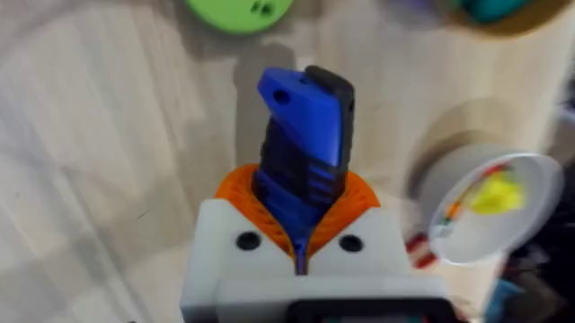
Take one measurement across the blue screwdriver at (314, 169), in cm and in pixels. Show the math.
Physical size: about 4.5 cm
Edge pixels: (259, 168), (346, 171)
Apparent size = sqrt((346 - 259)^2 + (171 - 168)^2) = 87 px
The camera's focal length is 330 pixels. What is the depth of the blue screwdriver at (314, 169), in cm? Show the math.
Depth = focal length * physical size / apparent size = 330 * 4.5 / 87 = 17.1 cm
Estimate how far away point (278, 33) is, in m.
0.272
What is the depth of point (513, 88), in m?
0.373
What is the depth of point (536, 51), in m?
0.357
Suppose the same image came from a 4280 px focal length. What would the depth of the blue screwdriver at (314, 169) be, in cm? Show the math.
Depth = focal length * physical size / apparent size = 4280 * 4.5 / 87 = 221.4 cm
